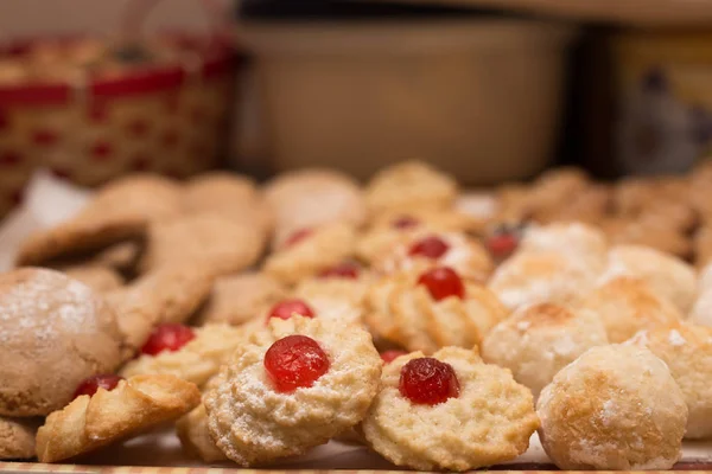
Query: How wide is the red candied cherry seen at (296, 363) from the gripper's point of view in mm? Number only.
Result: 17
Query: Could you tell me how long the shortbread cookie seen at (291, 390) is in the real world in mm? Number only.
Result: 51
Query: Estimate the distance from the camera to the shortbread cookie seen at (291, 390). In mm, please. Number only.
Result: 345
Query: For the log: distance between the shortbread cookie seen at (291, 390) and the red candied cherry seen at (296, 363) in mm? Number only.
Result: 8
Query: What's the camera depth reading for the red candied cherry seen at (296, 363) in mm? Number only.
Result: 349
